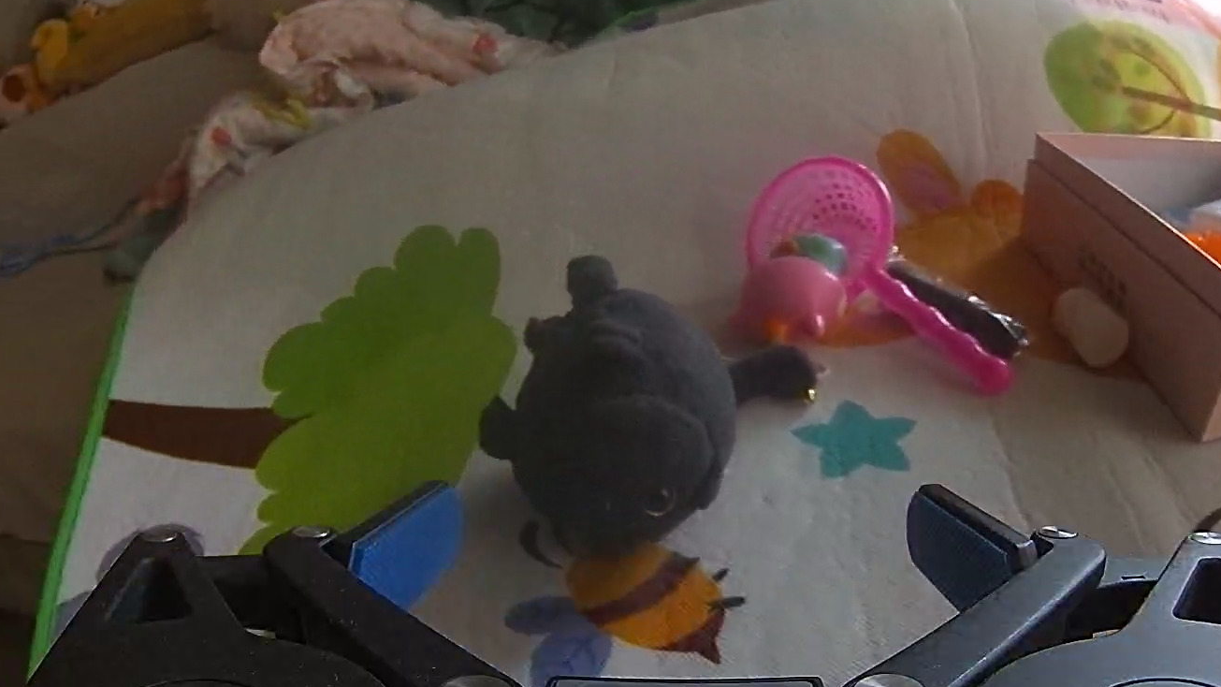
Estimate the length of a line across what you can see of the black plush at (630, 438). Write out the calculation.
Actual size ≈ 8.7 cm
Edges: (573, 555), (689, 320)
Apparent size = √((689 - 573)² + (555 - 320)²) = 262 px
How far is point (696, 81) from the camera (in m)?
0.415
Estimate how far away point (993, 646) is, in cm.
6.8
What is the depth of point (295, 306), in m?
0.366
